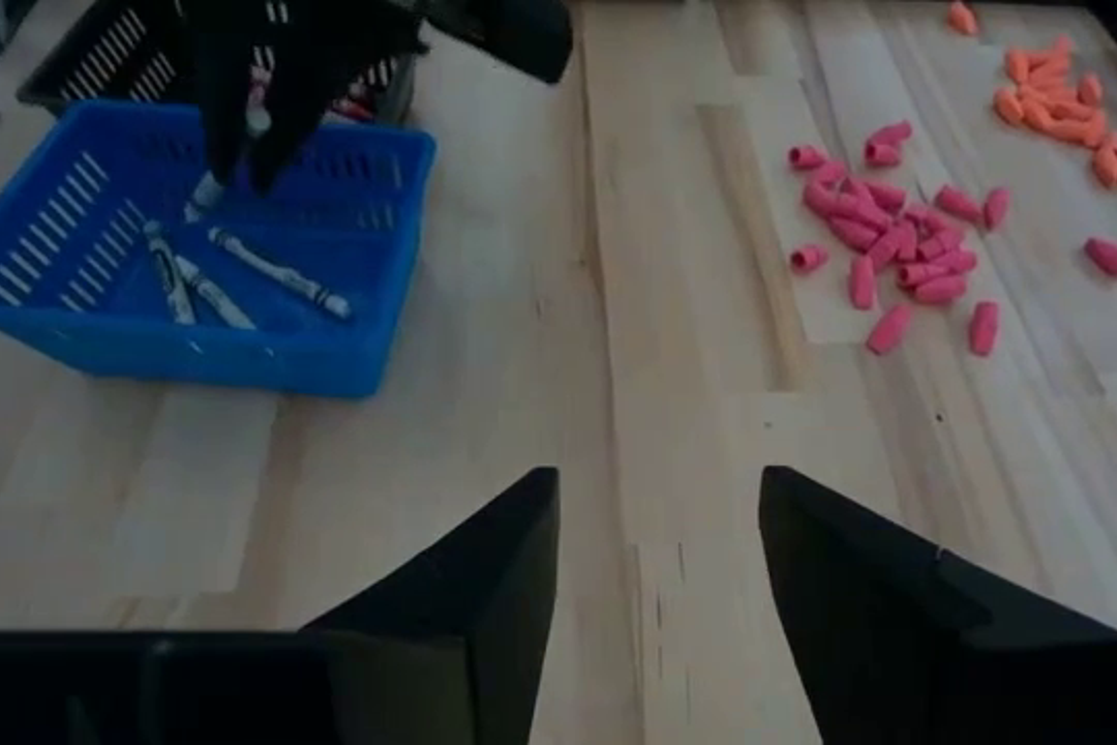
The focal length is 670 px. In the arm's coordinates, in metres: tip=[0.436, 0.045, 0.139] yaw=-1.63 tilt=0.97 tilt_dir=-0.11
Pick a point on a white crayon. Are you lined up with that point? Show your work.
White crayon: at (193, 276)
Spot straight below the gripper: (604, 674)
Error right in the picture ≈ -0.183 m
Error up in the picture ≈ 0.156 m
Picture right, in the arm's axes = (cos(yaw), sin(yaw)) = (cos(-1.63), sin(-1.63)) = (-0.059, -0.998)
Picture up, in the arm's axes = (-sin(yaw), cos(yaw)) = (0.998, -0.059)
Move = error right * picture right + error up * picture up = -0.183 * (-0.059, -0.998) + 0.156 * (0.998, -0.059) = (0.166, 0.173) m
New position = tip + move = (0.436, 0.045) + (0.166, 0.173) = (0.602, 0.218) m
Distance to move = sqrt(0.166^2 + 0.173^2) = 0.240 m
Lined up (within 0.02 m)? 0.240 >= 0.02, so no
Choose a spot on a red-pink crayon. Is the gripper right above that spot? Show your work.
Red-pink crayon: at (888, 334)
Spot straight below the gripper: (604, 674)
Error right in the picture ≈ 0.131 m
Error up in the picture ≈ 0.148 m
Picture right, in the arm's axes = (cos(yaw), sin(yaw)) = (cos(-1.63), sin(-1.63)) = (-0.059, -0.998)
Picture up, in the arm's axes = (-sin(yaw), cos(yaw)) = (0.998, -0.059)
Move = error right * picture right + error up * picture up = 0.131 * (-0.059, -0.998) + 0.148 * (0.998, -0.059) = (0.140, -0.139) m
New position = tip + move = (0.436, 0.045) + (0.140, -0.139) = (0.576, -0.094) m
Distance to move = sqrt(0.140^2 + (-0.139)^2) = 0.197 m
Lined up (within 0.02 m)? 0.197 >= 0.02, so no
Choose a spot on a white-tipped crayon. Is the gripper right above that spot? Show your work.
White-tipped crayon: at (286, 276)
Spot straight below the gripper: (604, 674)
Error right in the picture ≈ -0.143 m
Error up in the picture ≈ 0.160 m
Picture right, in the arm's axes = (cos(yaw), sin(yaw)) = (cos(-1.63), sin(-1.63)) = (-0.059, -0.998)
Picture up, in the arm's axes = (-sin(yaw), cos(yaw)) = (0.998, -0.059)
Move = error right * picture right + error up * picture up = -0.143 * (-0.059, -0.998) + 0.160 * (0.998, -0.059) = (0.168, 0.133) m
New position = tip + move = (0.436, 0.045) + (0.168, 0.133) = (0.604, 0.178) m
Distance to move = sqrt(0.168^2 + 0.133^2) = 0.214 m
Lined up (within 0.02 m)? 0.214 >= 0.02, so no
